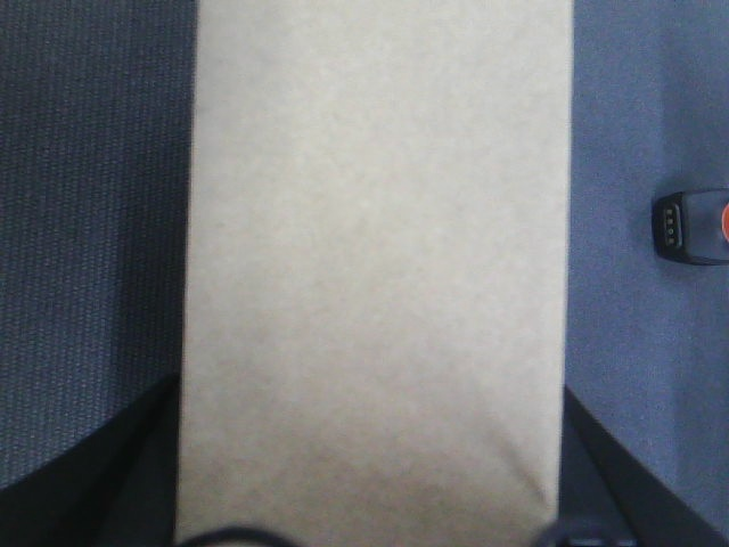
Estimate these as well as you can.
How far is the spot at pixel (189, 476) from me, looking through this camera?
roughly 7.7 centimetres
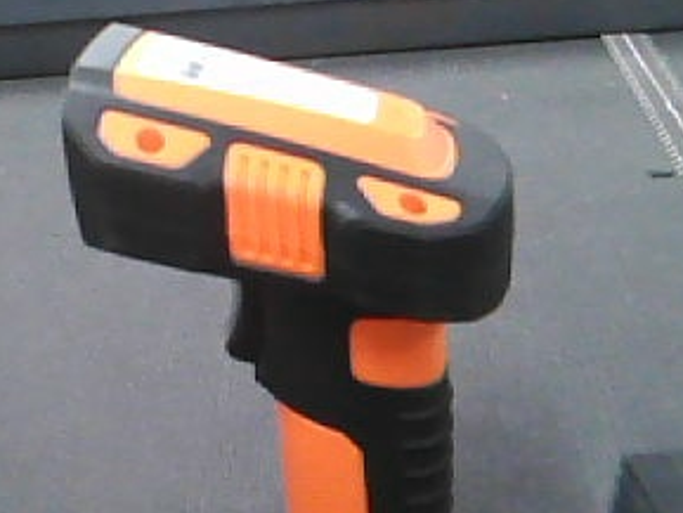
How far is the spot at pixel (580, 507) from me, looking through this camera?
roughly 40.0 centimetres
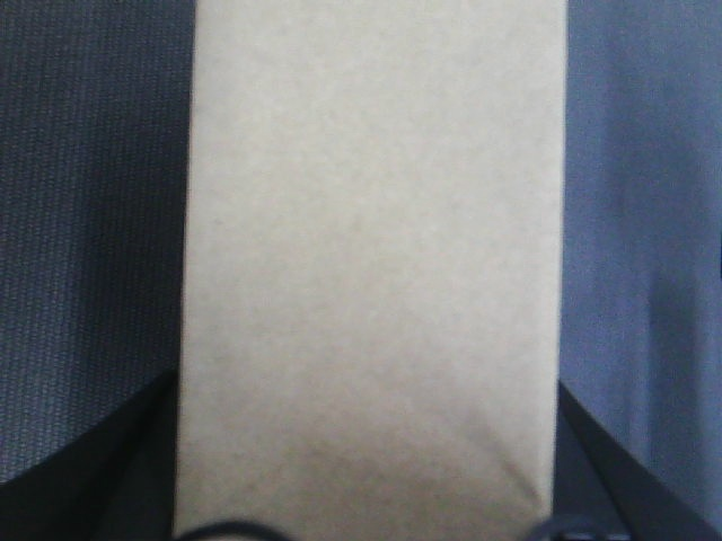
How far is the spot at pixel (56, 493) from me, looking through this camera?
roughly 6.7 centimetres
